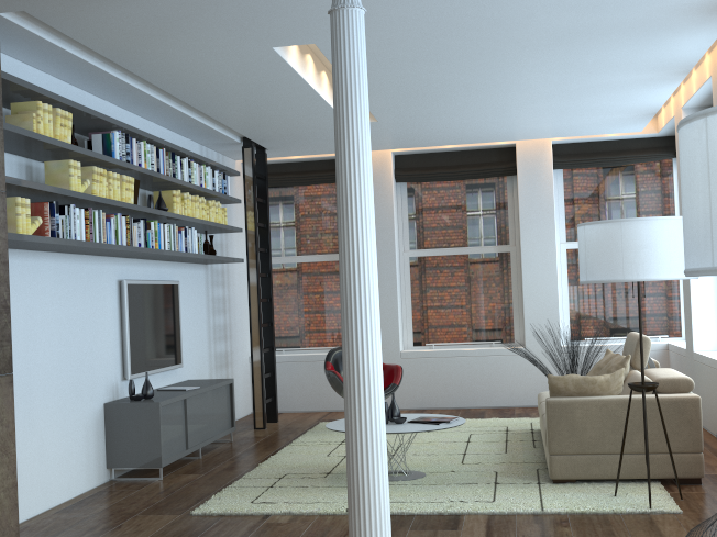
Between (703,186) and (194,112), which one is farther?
(194,112)

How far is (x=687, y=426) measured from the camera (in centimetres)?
645

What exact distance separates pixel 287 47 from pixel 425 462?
10.9 ft

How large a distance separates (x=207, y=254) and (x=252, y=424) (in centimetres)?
235

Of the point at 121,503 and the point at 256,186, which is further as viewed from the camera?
the point at 256,186

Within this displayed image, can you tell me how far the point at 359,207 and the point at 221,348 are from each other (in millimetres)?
6551

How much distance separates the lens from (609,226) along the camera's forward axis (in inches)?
227

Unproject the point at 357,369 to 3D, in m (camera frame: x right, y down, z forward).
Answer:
(0.00, 0.44, 4.20)

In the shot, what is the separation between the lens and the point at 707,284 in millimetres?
9313

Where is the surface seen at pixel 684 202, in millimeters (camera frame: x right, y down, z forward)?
(766, -155, 2313)

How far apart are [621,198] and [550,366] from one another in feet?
6.94

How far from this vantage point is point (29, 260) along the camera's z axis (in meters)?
6.39

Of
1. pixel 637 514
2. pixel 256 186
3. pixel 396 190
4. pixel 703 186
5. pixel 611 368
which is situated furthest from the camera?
pixel 396 190

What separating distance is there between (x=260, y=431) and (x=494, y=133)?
13.0 ft

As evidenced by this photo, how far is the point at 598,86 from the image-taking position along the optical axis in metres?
8.16

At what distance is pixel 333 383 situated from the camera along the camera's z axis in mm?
9492

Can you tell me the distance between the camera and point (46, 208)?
5.93 m

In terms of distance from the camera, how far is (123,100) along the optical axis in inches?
308

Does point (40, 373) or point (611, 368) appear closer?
point (40, 373)

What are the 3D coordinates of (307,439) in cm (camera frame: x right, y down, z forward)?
(-48, 160, 907)

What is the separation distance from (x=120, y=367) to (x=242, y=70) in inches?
102

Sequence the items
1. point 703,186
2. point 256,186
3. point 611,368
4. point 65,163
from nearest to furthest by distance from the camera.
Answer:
point 703,186 → point 65,163 → point 611,368 → point 256,186

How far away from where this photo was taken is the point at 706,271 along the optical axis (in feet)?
7.19
